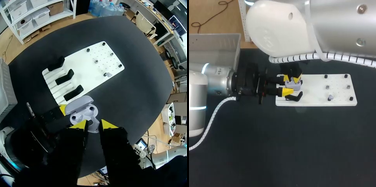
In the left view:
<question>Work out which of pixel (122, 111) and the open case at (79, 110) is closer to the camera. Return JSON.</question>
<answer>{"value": "open case at (79, 110)"}</answer>
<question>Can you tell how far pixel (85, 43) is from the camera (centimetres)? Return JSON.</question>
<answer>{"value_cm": 30.2}</answer>
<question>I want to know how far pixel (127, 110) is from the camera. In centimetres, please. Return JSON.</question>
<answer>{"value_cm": 31.1}</answer>
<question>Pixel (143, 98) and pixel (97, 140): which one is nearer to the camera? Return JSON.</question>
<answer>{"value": "pixel (97, 140)"}</answer>
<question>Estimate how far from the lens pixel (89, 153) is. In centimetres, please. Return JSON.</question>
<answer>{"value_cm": 26.7}</answer>
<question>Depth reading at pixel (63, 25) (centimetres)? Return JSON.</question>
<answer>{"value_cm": 107.1}</answer>
